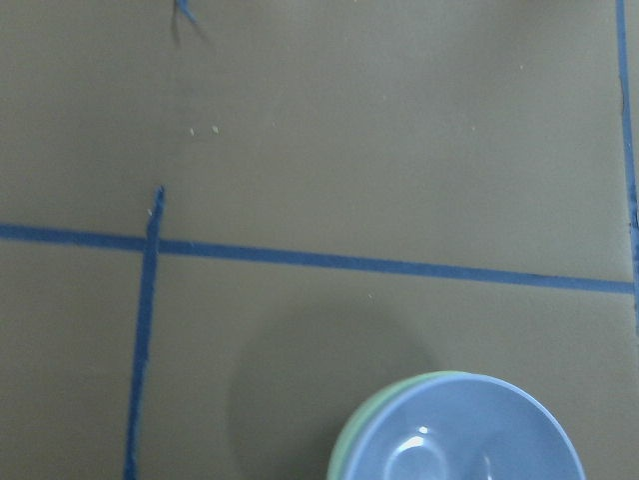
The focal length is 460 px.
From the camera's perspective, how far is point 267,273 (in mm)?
353

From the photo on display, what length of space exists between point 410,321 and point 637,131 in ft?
0.973

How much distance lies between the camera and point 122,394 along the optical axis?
316mm

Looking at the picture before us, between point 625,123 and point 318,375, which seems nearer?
point 318,375

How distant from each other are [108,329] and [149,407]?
61mm

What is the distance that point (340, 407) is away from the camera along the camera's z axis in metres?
0.345

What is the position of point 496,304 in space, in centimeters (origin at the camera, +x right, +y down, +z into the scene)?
(14.6, 5.2, 38.3)

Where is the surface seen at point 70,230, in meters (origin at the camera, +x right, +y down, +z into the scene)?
(-0.178, -0.008, 0.331)

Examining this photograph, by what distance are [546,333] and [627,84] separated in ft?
0.864

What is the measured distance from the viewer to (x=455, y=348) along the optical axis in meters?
0.367

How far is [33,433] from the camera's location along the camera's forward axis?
29.9 cm

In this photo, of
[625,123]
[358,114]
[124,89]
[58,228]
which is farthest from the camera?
[625,123]

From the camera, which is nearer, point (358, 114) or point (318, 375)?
point (318, 375)

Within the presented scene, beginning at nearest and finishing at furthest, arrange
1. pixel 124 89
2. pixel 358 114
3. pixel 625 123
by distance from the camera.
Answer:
pixel 124 89 < pixel 358 114 < pixel 625 123

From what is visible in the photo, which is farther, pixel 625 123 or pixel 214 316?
pixel 625 123

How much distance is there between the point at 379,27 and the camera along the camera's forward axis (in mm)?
406

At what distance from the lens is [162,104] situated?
1.184 feet

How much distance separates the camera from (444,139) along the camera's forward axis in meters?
0.401

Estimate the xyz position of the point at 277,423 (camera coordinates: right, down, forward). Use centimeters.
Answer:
(-3.1, 13.1, 33.5)

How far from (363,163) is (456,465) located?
0.239 metres

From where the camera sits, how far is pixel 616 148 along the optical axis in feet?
1.423

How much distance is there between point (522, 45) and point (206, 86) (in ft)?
0.958

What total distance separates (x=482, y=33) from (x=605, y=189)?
18.2 cm
